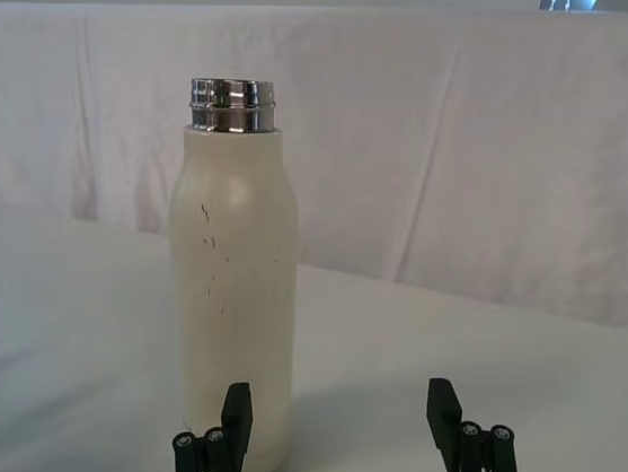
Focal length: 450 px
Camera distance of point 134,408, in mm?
315 mm

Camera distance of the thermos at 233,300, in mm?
203 mm

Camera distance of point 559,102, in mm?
462 mm

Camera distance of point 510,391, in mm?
350 mm

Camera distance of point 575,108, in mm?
459 mm

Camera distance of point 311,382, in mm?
353 mm

